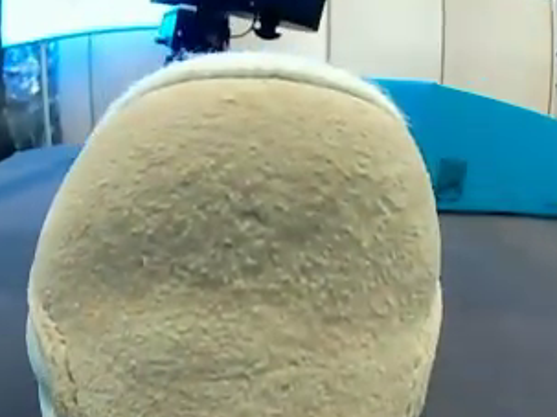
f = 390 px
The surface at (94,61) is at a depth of 1.79 m.
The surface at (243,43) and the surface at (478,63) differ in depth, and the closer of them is the surface at (243,43).
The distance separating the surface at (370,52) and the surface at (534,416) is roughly 2.38 m.
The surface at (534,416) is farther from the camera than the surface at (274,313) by 0.08 m.
